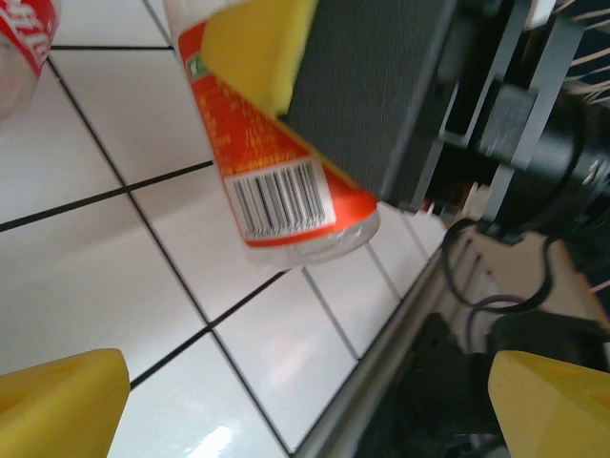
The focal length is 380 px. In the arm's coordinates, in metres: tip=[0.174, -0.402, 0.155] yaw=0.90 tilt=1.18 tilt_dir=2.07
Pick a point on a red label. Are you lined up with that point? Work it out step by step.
Red label: at (29, 21)
Spot straight below the gripper: (106, 413)
Offset right in the picture: about -0.096 m
Offset up in the picture: about 0.153 m
Picture right, in the arm's axes = (cos(yaw), sin(yaw)) = (cos(0.90), sin(0.90)) = (0.622, 0.783)
Picture up, in the arm's axes = (-sin(yaw), cos(yaw)) = (-0.783, 0.622)
Move = offset right * picture right + offset up * picture up = -0.096 * (0.622, 0.783) + 0.153 * (-0.783, 0.622) = (-0.180, 0.020) m
Goal = tip + move = (0.174, -0.402) + (-0.180, 0.020) = (-0.006, -0.382) m
Length of the move = sqrt((-0.180)^2 + 0.020^2) = 0.181 m
Lined up (within 0.02 m)? 0.181 >= 0.02, so no
